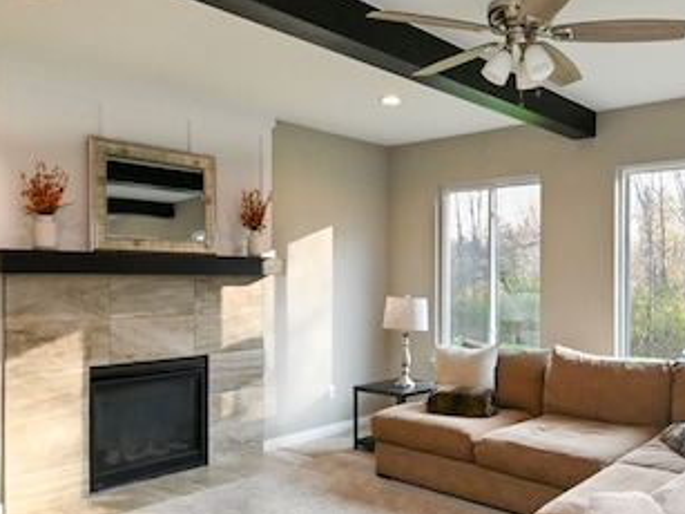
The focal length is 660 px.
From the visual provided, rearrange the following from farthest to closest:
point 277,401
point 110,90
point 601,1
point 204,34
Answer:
point 277,401, point 110,90, point 204,34, point 601,1

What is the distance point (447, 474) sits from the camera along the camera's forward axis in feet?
13.5

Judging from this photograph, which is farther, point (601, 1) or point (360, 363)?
point (360, 363)

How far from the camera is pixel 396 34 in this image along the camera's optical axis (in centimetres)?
336

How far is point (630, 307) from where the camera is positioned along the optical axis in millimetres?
4789

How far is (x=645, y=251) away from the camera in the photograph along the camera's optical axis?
4.73 metres

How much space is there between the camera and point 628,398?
394 cm

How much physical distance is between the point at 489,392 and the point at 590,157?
2050mm

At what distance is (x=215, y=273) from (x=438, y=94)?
2054mm

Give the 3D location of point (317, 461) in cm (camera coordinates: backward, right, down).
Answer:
(-510, -16, 157)

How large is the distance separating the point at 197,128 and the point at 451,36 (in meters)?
2.33

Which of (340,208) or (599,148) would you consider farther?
(340,208)

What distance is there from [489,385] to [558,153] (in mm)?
1996

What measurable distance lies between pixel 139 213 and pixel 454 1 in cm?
273

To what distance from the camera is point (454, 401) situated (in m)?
4.48

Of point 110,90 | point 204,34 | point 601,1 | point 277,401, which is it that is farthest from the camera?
point 277,401

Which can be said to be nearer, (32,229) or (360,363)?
(32,229)

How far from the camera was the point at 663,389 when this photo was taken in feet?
12.5

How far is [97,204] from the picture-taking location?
183 inches

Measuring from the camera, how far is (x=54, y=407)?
4.46 m

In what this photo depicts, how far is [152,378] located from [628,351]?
11.5 feet

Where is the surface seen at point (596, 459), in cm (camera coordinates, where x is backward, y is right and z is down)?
(-332, 137, 108)

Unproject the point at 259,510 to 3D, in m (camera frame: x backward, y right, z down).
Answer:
(-4.07, -0.47, 1.54)
